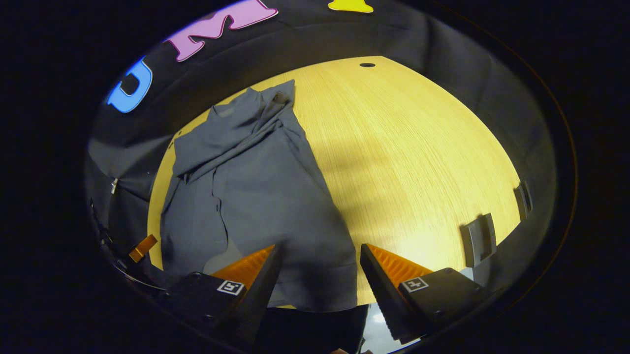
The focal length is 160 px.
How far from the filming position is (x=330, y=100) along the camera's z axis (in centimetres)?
30.6

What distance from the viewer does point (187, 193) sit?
29.1 cm

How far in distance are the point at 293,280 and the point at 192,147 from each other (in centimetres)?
38.6

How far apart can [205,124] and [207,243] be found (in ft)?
1.468

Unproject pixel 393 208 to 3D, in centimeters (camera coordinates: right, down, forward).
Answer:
(9.6, 3.9, 17.6)

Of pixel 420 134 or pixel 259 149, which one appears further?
pixel 259 149

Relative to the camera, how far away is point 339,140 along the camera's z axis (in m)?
0.245

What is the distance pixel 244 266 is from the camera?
0.097 metres

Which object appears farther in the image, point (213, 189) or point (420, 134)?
point (213, 189)

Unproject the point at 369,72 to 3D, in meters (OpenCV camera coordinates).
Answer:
(0.159, -0.367, 0.340)

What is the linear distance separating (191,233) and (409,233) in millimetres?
385

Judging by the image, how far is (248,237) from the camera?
0.659ft

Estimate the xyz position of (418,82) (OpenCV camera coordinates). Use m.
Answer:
(0.278, -0.304, 0.275)

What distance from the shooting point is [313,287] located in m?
0.146

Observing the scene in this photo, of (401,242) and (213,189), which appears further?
(213,189)

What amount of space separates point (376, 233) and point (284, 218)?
119 mm

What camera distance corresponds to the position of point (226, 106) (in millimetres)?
435

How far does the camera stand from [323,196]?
19.4 centimetres

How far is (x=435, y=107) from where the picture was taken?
0.225 metres

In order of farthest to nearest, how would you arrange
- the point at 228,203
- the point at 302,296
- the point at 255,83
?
the point at 255,83
the point at 228,203
the point at 302,296

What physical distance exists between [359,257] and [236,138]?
30.9 cm

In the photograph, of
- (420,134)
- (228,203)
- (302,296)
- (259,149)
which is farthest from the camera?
(259,149)

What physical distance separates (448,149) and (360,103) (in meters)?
0.196
